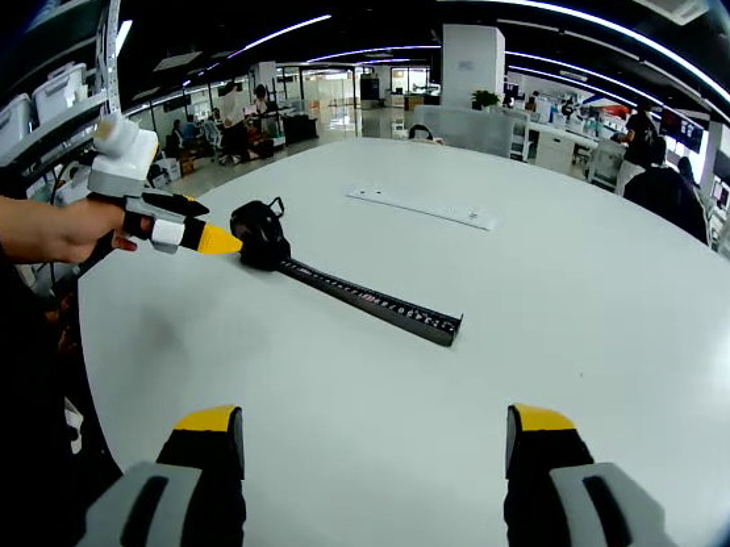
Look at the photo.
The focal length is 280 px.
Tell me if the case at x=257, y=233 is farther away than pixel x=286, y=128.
No
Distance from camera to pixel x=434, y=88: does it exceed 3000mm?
Yes
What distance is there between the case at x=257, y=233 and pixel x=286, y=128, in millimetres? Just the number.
5053
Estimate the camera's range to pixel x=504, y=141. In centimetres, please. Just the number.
88.4
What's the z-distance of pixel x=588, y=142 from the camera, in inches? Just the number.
76.6
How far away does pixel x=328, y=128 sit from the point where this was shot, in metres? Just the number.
5.206
